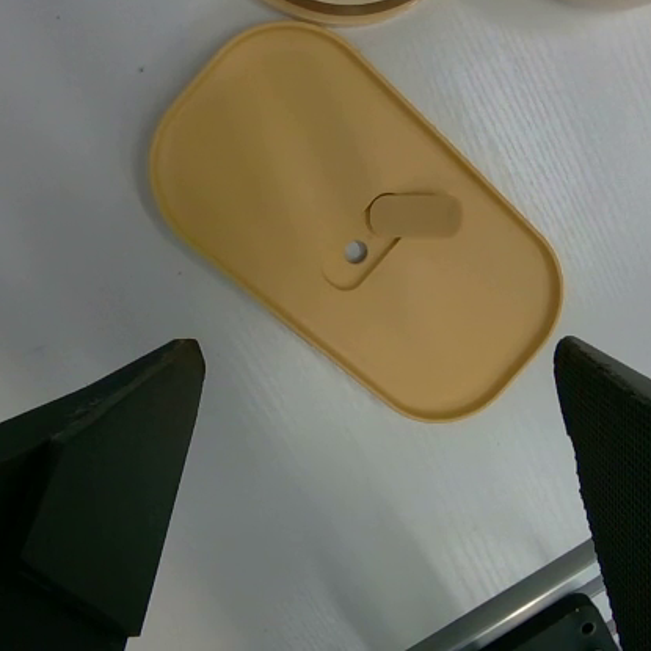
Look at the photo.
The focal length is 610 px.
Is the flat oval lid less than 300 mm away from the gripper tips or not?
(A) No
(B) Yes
B
